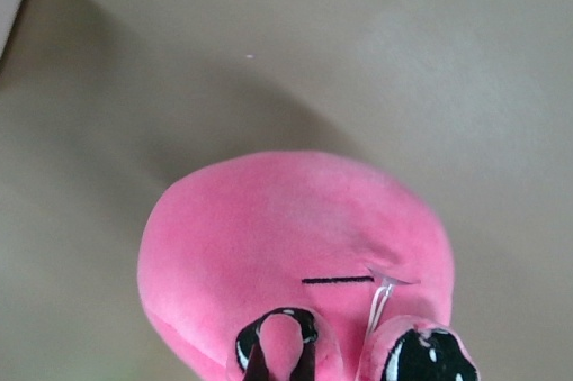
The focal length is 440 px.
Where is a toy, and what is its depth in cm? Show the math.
Position in the image: (276, 251)
Edges: (138, 261), (450, 303)
Span in pixels = sqrt((450 - 138)^2 + (303 - 261)^2) = 315 px
True span ≈ 17.2 cm
Depth = focal length * true span / span in pixels = 440 * 17.2 / 315 = 24.0 cm
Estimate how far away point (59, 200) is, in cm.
54.7
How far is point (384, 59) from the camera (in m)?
0.452
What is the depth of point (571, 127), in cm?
45.3
